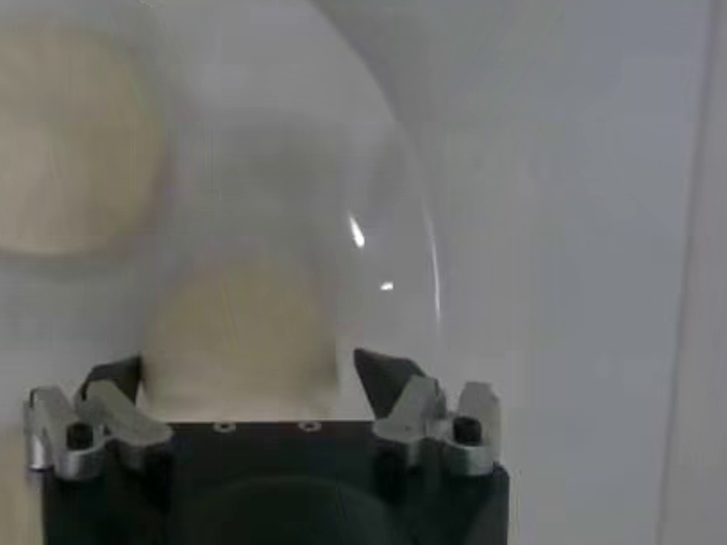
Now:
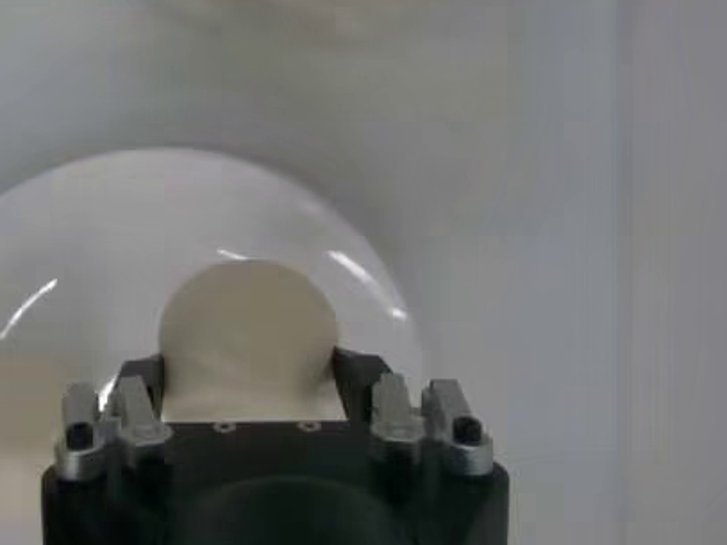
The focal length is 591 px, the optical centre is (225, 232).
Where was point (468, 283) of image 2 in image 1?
[501, 156]
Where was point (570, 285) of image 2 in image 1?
[632, 174]
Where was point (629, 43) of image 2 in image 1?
out of view
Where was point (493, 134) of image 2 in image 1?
out of view
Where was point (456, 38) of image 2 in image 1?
out of view
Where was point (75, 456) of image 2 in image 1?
on the gripper
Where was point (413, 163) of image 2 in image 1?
out of view
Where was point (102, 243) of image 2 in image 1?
out of view
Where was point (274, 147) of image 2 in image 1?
out of view
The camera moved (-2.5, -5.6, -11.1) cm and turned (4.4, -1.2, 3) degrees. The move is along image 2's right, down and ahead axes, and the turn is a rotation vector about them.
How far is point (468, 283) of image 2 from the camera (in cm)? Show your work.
Same point in image 1: (501, 156)
Lens distortion: small
With the camera's turn undone = (501, 156) rotated by (-4.4, 1.2, -3) degrees = (511, 187)
Shift in y = 187 − 283 = -96 px
Pixels from centre = 187 − 232 = -45 px
Depth = (focal length × move down − pixels from centre × move ahead) / shift = (591 × (-5.6) − (-45) × (-11.1)) / (-96) = (-3309.6 − 499.5) / (-96) = -3809.1 / (-96) = 39.7 cm
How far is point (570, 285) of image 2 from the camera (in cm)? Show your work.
Same point in image 1: (632, 174)
Lens distortion: small
With the camera's turn undone = (632, 174) rotated by (-4.4, 1.2, -3) degrees = (646, 197)
Shift in y = 197 − 285 = -88 px
Pixels from centre = 197 − 232 = -35 px
Depth = (focal length × move down − pixels from centre × move ahead) / shift = (591 × (-5.6) − (-35) × (-11.1)) / (-88) = (-3309.6 − 388.5) / (-88) = -3698.1 / (-88) = 42.0 cm
